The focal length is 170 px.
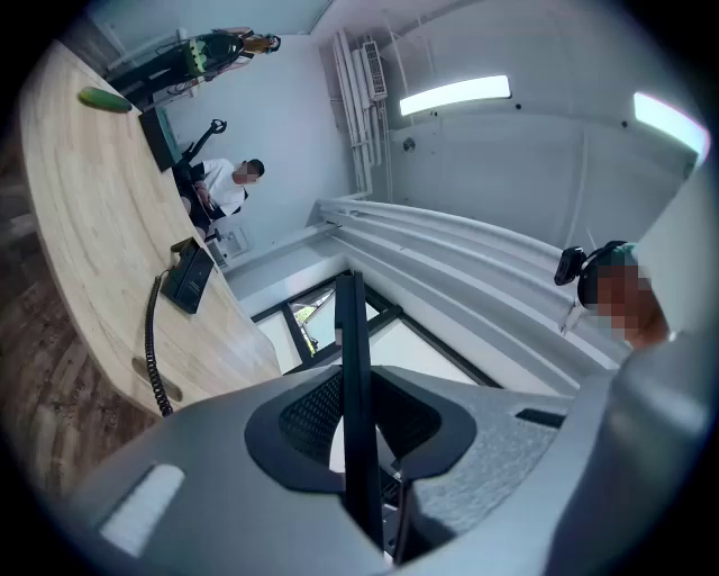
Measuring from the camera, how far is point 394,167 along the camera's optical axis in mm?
2346

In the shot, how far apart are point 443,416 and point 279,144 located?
2.925 metres

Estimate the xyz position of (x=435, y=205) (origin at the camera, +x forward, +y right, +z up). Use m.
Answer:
(2.139, 1.084, 1.127)

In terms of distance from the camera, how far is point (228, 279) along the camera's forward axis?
6.796 feet

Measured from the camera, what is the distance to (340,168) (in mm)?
2474

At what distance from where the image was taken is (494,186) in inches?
54.69

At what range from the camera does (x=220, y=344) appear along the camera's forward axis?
0.452 metres

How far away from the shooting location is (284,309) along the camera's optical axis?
1.784 m

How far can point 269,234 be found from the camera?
2365 millimetres

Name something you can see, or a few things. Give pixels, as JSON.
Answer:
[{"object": "handset", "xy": [190, 278]}]

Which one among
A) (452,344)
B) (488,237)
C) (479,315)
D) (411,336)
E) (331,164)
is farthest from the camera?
(331,164)

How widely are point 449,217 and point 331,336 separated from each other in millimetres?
1502

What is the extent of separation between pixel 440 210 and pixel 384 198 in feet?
3.196

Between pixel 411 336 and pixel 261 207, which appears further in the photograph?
pixel 261 207

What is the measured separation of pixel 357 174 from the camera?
243.4 centimetres

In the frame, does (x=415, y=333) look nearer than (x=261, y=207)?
Yes

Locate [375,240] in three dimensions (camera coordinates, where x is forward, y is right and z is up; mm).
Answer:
(1702, 180, 465)

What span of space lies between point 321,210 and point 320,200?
0.677ft
